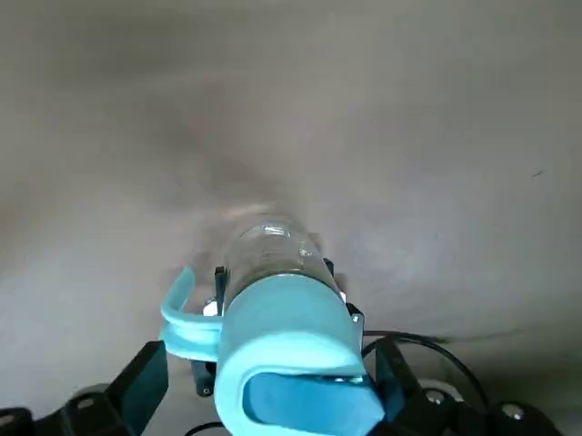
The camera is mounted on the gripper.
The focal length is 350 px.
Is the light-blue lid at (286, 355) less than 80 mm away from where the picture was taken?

no

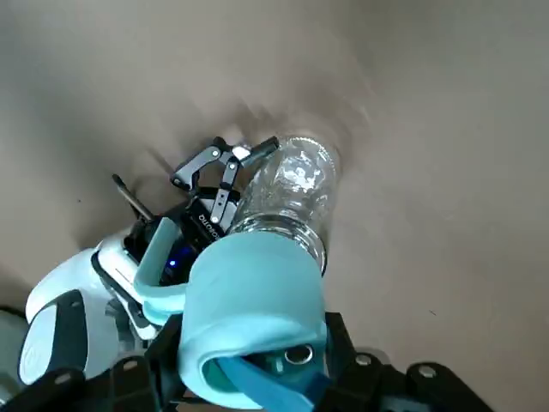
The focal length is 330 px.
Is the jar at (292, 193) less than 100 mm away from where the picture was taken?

no

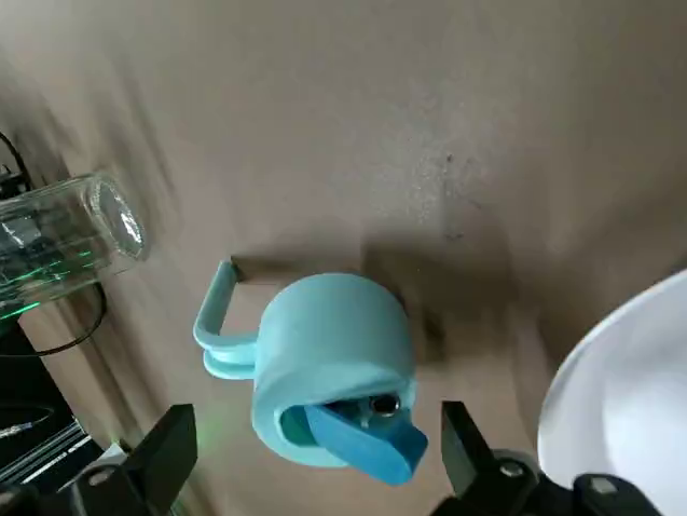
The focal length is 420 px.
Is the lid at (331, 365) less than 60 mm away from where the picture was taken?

no

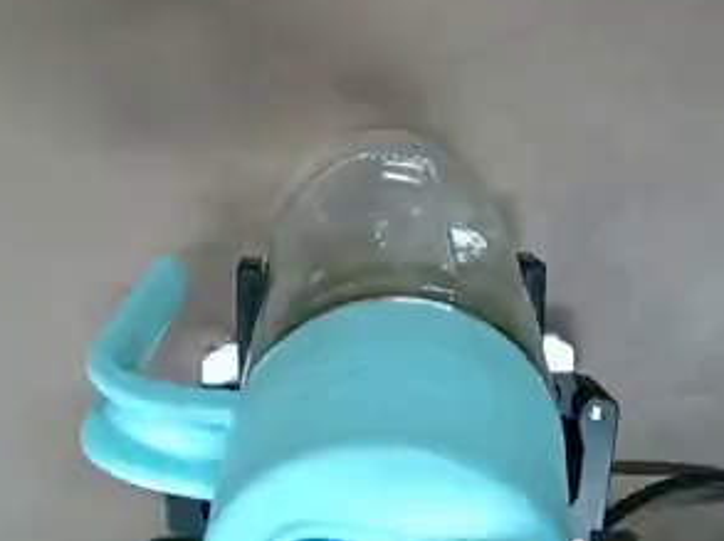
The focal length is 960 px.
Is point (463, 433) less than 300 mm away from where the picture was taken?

yes

